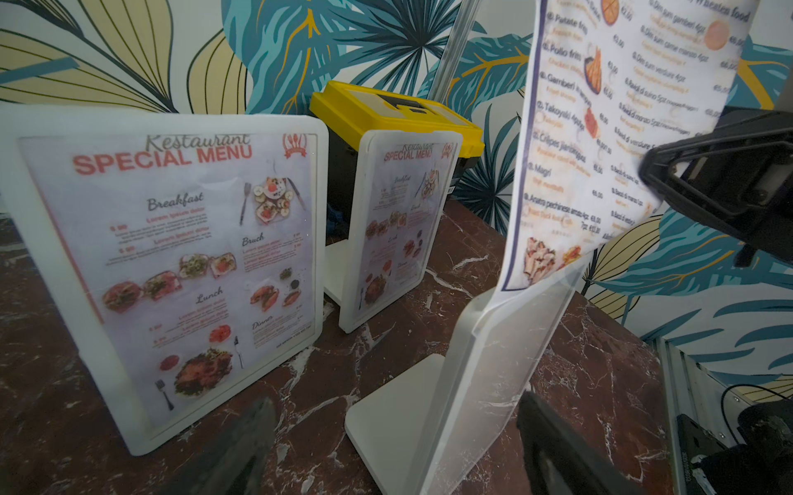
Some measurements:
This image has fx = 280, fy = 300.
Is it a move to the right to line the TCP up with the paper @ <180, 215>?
no
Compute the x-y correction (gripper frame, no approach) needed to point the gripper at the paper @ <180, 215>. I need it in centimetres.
Move the gripper 12.9 centimetres left and 2.9 centimetres up.
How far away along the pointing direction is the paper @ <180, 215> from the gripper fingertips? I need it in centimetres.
The paper @ <180, 215>: 9.4 centimetres.
